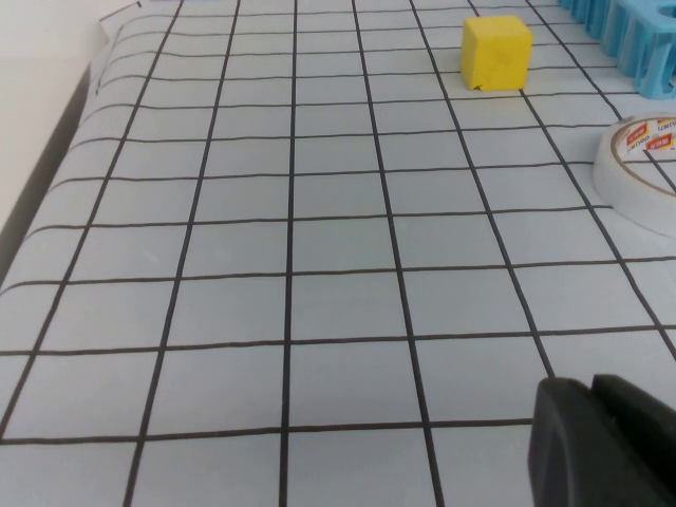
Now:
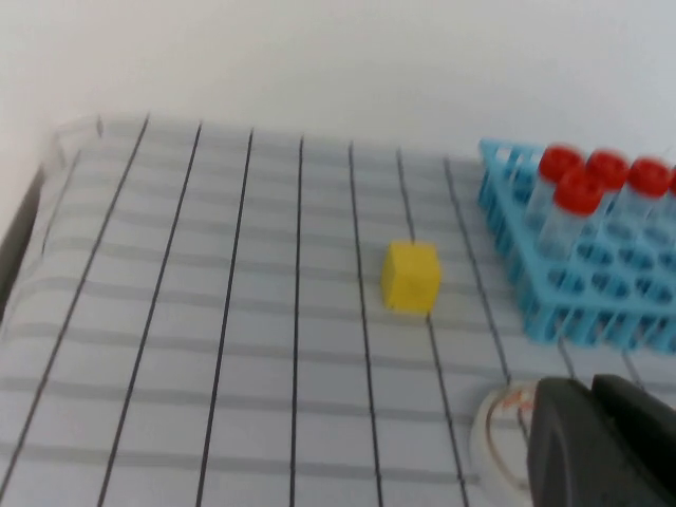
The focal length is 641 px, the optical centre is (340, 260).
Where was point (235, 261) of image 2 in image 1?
[296, 75]
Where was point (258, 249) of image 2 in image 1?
[319, 64]
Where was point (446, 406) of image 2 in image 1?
[558, 154]
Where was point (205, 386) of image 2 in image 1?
[282, 167]
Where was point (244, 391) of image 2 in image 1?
[325, 167]
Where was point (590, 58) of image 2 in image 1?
out of view
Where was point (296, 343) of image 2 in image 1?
[375, 127]
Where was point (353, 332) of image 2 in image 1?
[437, 112]
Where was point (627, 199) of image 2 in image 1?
out of view
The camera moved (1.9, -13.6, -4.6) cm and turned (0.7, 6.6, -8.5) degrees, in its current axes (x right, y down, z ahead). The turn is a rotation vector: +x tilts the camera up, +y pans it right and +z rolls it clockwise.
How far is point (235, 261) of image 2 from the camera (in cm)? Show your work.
Same point in image 1: (296, 75)
Lens distortion: small
Corrected for the turn = (296, 75) rotated by (-0.7, -6.6, 8.5) degrees = (249, 71)
Parallax in y = 71 - 261 = -190 px
Pixels from centre = 71 - 260 = -189 px
Depth = (focal length × move down - pixels from centre × move ahead) / parallax = (641 × (-13.6) - (-189) × (-4.6)) / (-190) = (-8717.6 - 869.4) / (-190) = -9587 / (-190) = 50.5 cm
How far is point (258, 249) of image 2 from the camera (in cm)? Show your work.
Same point in image 1: (319, 64)
Lens distortion: small
Corrected for the turn = (319, 64) rotated by (-0.7, -6.6, 8.5) degrees = (274, 65)
Parallax in y = 65 - 249 = -184 px
Pixels from centre = 65 - 260 = -195 px
Depth = (focal length × move down - pixels from centre × move ahead) / parallax = (641 × (-13.6) - (-195) × (-4.6)) / (-184) = (-8717.6 - 897) / (-184) = -9614.6 / (-184) = 52.3 cm
